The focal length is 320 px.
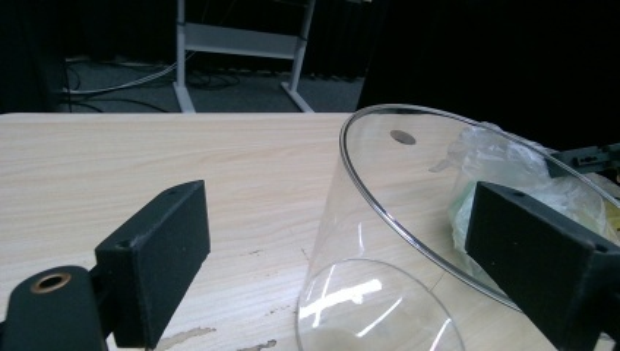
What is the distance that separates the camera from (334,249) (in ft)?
0.520

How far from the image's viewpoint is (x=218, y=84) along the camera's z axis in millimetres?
2156

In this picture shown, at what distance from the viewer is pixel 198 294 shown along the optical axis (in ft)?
0.803

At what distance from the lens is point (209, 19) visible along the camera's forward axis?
2.003 m

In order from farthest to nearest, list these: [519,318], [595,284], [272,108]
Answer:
[272,108], [519,318], [595,284]

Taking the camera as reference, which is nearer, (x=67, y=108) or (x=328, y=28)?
(x=67, y=108)

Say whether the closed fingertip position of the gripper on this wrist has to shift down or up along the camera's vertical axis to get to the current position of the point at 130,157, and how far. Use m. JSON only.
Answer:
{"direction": "up", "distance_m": 0.028}

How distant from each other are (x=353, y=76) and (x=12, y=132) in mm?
2709

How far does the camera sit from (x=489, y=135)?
0.213 meters

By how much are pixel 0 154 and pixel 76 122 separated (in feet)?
0.276

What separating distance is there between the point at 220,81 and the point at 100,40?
2.413 ft

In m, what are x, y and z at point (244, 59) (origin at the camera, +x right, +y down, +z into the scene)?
(-0.490, -0.876, 2.380)

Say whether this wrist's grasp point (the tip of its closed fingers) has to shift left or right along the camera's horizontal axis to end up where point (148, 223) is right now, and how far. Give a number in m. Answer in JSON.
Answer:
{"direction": "left", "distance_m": 0.044}

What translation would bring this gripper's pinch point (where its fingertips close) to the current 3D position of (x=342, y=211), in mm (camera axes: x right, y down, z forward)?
(6, 9, 33)

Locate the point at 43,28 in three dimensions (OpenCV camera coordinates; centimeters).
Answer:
(-105.5, -58.2, 124.6)

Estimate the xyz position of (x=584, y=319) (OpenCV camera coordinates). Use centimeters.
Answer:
(5.6, 2.9, 6.5)

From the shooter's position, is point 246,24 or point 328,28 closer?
point 246,24

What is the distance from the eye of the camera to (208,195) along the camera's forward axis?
0.334m

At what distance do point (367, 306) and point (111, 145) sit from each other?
1.133 feet

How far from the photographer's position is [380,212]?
121mm

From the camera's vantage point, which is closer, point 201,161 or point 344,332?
point 344,332

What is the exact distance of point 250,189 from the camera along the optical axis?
0.356m

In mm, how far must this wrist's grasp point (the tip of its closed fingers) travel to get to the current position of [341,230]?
40

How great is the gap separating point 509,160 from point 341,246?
0.456 ft

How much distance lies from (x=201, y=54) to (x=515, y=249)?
2.449 metres

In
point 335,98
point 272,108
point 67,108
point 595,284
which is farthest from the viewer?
point 335,98

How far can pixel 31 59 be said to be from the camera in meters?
1.125
